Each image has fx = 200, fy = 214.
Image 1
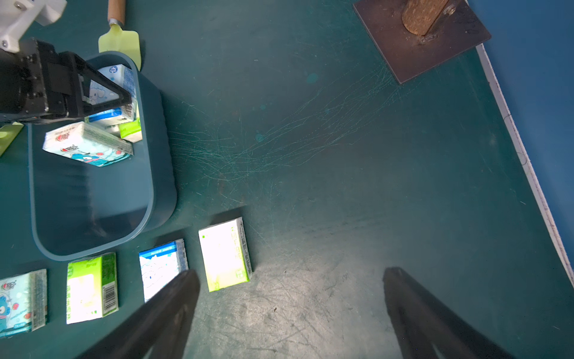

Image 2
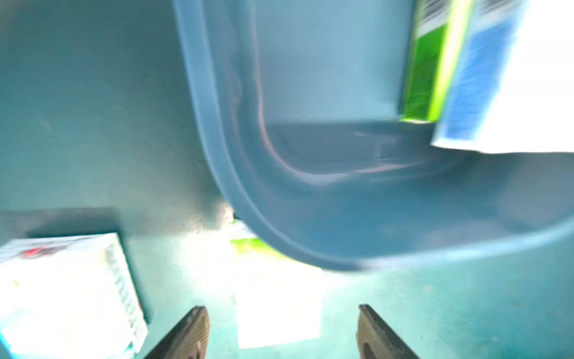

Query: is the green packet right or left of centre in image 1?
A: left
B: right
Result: A
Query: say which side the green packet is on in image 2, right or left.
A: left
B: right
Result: B
